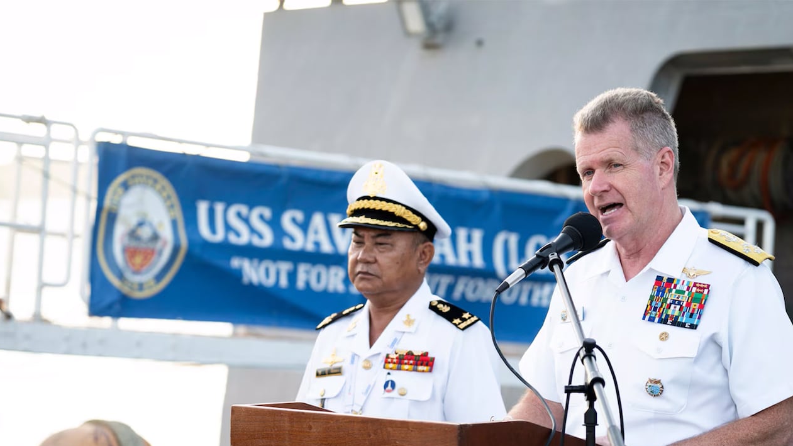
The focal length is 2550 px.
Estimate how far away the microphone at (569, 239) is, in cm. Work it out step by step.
Opposite edges: (495, 291), (603, 236)
Real span across the view ≈ 23.0 cm
Span in pixels = √((603 - 495)² + (291 - 236)²) = 121 px
Depth = focal length × real span / span in pixels = 2550 × 23.0 / 121 = 484.7 cm
